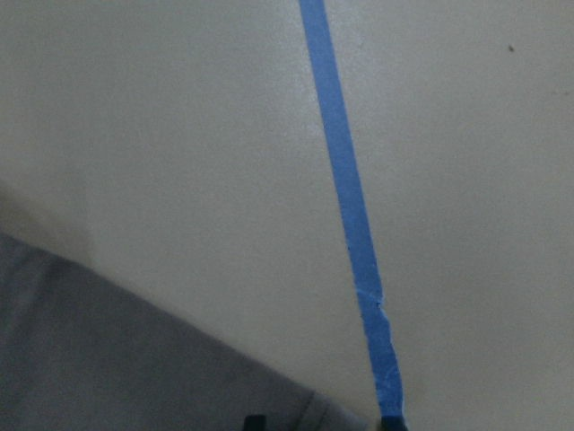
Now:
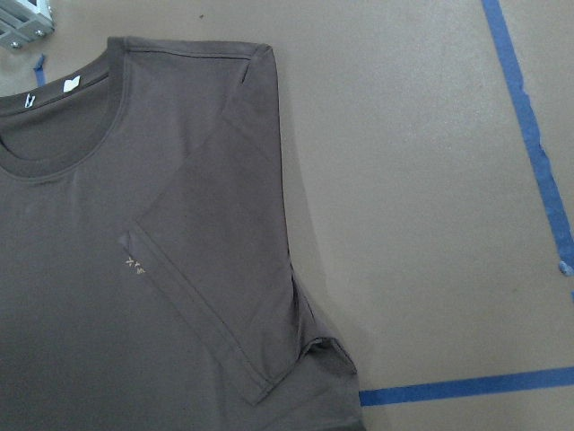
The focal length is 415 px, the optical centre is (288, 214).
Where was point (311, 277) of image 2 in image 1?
out of view
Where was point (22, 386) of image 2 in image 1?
out of view
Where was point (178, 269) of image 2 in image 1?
out of view
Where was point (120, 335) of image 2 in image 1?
out of view
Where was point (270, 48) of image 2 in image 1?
out of view
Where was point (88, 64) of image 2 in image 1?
out of view
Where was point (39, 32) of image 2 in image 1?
out of view
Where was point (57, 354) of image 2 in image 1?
out of view
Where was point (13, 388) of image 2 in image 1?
out of view
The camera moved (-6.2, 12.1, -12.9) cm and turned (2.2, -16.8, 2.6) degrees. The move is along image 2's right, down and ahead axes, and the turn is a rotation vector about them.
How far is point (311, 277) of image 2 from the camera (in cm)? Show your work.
Match in image 1: out of view, so can't triangulate
Estimated depth ≈ 29.5 cm
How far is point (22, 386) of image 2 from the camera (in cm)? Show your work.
Match in image 1: out of view, so can't triangulate
Estimated depth ≈ 36.1 cm
